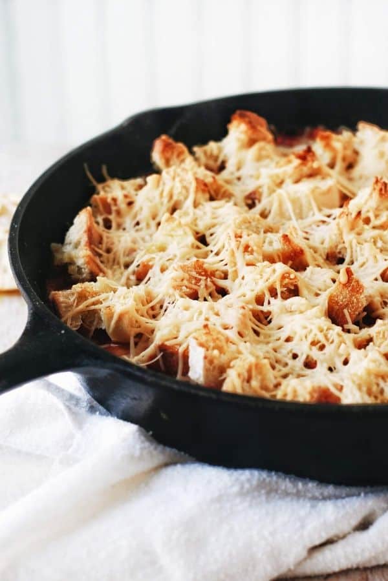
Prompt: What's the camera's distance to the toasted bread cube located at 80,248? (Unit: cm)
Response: Approximately 56.9 centimeters.

